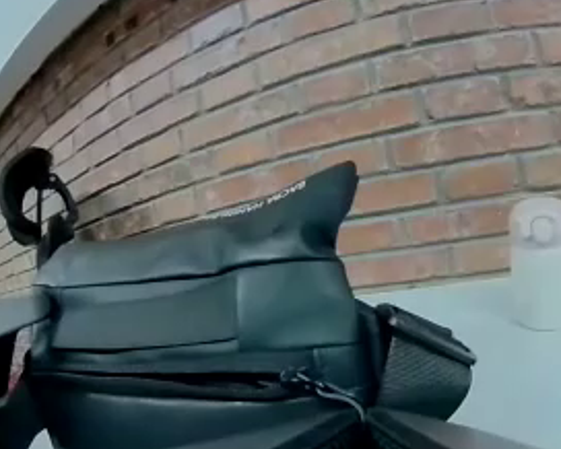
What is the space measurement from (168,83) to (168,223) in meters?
0.268

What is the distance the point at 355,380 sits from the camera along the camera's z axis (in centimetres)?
12.0

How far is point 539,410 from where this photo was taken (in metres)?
0.150

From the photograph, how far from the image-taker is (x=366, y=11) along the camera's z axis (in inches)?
16.04

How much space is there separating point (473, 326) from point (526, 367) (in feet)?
0.312

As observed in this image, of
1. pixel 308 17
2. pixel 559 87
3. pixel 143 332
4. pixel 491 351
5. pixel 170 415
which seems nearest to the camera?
pixel 170 415

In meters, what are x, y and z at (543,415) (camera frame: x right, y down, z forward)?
(0.182, 0.138, 0.144)

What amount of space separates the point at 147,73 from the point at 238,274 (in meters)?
0.612

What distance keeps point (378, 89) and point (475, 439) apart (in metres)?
0.449

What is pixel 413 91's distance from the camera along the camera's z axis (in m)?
0.399

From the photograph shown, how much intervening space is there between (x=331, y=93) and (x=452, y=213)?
10.05 inches

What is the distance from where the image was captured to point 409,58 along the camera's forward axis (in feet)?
1.289

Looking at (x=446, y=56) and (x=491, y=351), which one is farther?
(x=446, y=56)

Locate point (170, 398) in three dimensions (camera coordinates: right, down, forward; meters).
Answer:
(-0.058, 0.083, 0.142)

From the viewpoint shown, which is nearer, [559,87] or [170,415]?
[170,415]

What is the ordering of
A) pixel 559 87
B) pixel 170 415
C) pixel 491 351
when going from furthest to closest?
pixel 559 87, pixel 491 351, pixel 170 415

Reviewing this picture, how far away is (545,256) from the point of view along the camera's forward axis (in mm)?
215

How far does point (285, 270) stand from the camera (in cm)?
13.8

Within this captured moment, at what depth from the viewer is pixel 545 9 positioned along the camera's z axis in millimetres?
288

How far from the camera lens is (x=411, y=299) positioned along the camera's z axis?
41.3 cm

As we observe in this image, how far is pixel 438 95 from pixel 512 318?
12.41 inches

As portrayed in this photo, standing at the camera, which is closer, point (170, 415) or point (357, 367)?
point (357, 367)

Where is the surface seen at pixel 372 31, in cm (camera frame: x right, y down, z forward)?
(11.8, -28.6, 40.9)
